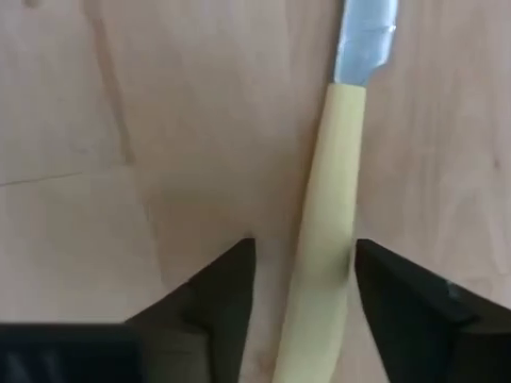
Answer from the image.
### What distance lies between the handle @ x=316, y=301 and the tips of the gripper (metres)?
0.016

